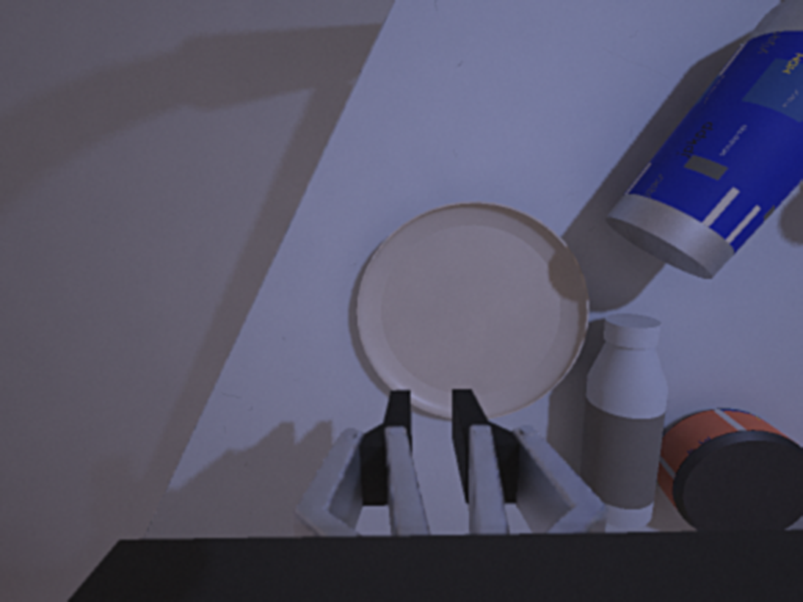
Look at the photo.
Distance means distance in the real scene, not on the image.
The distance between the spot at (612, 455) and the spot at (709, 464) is 64 mm.
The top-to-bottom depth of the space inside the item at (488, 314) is 9 mm.
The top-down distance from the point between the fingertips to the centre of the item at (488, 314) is 23 mm.
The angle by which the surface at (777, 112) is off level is 22°.
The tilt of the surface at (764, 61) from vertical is 34°.
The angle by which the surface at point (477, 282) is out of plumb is 90°.
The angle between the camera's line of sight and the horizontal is 74°.
